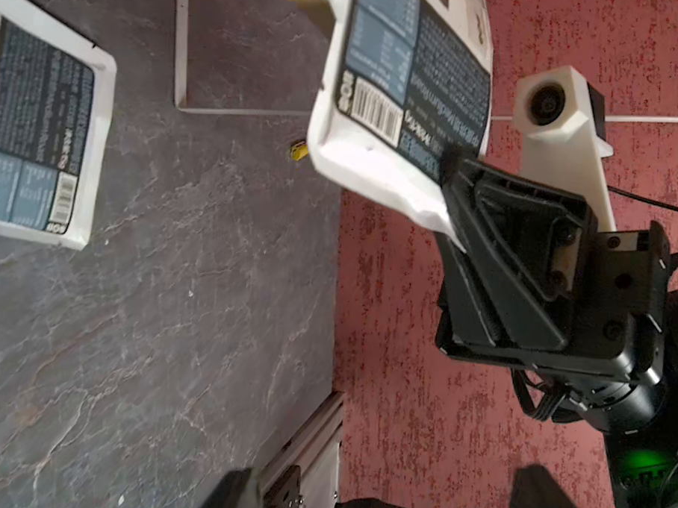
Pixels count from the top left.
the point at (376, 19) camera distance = 15.0 centimeters
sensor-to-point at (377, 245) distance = 79.6 centimeters
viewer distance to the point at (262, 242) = 49.7 centimeters
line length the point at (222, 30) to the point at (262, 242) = 18.6 centimeters
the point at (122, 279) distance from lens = 31.5 centimeters
